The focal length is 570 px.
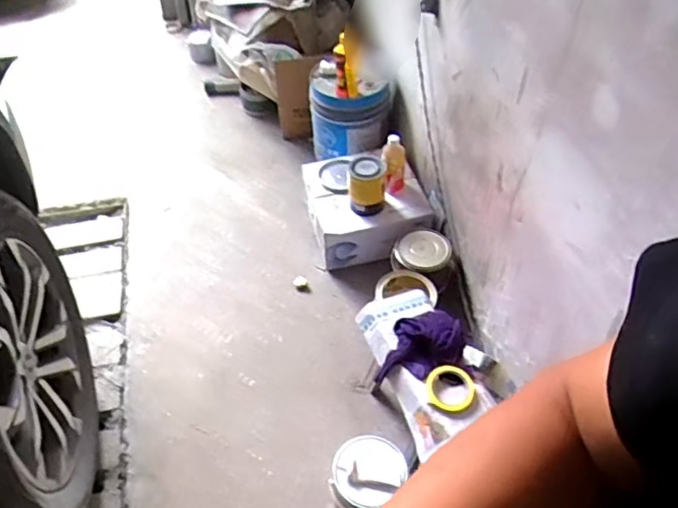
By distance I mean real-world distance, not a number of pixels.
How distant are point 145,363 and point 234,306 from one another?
28.5 centimetres

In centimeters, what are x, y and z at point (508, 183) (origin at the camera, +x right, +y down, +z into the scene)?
(37.3, -15.4, 125.9)

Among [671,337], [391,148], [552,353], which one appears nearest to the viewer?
[671,337]

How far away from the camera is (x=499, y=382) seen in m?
1.46

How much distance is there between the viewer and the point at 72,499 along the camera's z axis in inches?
45.91

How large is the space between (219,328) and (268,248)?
32.6 cm

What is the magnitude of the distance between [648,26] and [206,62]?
2177 mm

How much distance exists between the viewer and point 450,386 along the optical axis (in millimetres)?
1213

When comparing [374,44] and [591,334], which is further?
[374,44]

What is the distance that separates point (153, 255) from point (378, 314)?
83.1 cm

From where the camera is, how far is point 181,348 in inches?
61.98

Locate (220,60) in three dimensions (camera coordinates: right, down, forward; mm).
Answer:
(-479, -782, 2315)

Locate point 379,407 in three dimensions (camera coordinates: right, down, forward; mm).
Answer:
(102, 386, 1437)

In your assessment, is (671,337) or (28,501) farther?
(28,501)

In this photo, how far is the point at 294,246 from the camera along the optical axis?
1804 millimetres

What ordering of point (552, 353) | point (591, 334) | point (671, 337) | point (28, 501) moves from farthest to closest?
1. point (552, 353)
2. point (591, 334)
3. point (28, 501)
4. point (671, 337)

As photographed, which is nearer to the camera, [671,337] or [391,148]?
[671,337]

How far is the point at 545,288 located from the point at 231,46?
155.8 cm

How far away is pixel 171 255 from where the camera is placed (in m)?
1.79

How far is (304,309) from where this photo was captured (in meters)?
1.64

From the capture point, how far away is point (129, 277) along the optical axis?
176.0 centimetres

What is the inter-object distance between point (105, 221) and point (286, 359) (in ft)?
2.81

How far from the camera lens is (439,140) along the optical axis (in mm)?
1635
